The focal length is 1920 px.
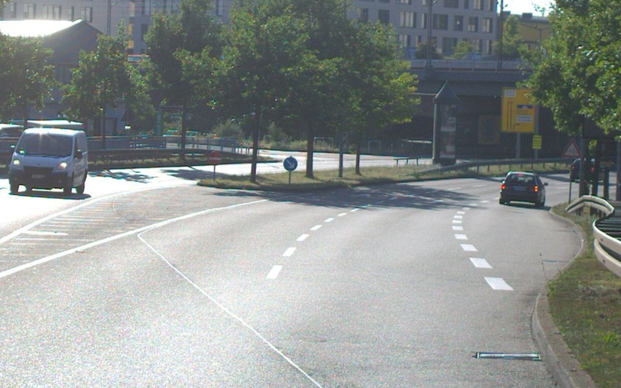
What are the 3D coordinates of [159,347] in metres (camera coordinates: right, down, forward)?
(-1.19, 1.20, 15.12)

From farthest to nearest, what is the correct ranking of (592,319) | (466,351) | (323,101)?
(323,101) > (592,319) > (466,351)

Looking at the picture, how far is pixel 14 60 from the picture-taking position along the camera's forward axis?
2748 inches

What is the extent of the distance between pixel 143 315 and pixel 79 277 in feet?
16.3

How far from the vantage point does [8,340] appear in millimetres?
15037

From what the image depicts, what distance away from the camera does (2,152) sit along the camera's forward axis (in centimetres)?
7372

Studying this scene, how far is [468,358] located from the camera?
15525 mm

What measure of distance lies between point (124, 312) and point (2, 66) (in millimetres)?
53660

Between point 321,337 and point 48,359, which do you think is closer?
point 48,359

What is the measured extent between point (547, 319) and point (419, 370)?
18.8ft

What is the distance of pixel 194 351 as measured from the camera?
15.1 metres

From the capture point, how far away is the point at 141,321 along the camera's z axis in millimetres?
17331

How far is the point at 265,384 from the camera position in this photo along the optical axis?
42.7 ft

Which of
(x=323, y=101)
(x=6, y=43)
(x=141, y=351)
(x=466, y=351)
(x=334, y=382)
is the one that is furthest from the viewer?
(x=323, y=101)

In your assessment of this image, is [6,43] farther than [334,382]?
Yes

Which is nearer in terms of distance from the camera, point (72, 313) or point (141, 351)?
point (141, 351)

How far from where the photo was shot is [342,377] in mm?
13700

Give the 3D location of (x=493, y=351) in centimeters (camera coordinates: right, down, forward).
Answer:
(153, 132, 1623)

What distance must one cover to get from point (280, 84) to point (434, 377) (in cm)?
6516

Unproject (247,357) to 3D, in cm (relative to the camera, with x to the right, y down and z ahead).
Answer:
(-48, 124, 1468)

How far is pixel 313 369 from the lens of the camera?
46.2 ft

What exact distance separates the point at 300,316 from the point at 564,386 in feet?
18.2

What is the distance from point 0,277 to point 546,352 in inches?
318
